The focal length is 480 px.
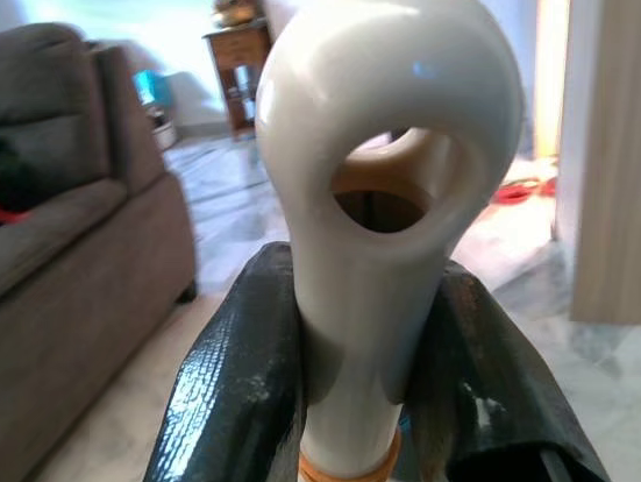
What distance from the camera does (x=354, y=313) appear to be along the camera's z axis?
6.6 cm

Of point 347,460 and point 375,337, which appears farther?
point 347,460

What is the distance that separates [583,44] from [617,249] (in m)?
0.47

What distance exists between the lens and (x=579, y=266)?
113.6cm

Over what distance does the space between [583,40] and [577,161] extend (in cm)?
26.7

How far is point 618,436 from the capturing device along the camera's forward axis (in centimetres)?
94.2

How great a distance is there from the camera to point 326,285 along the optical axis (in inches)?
2.55

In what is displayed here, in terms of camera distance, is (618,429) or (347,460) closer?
(347,460)

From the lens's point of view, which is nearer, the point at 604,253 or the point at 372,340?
the point at 372,340

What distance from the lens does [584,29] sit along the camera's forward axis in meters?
1.02

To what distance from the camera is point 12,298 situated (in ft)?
3.05

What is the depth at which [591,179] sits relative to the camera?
101.1cm

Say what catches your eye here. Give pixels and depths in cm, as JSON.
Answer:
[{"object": "broom handle", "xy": [390, 181], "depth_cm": 6.8}]

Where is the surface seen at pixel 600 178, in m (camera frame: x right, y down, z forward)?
(0.598, -0.133, 1.003)

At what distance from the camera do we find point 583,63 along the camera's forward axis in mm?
1026

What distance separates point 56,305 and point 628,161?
1.25 m

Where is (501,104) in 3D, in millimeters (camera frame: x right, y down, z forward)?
(31, -24, 80)
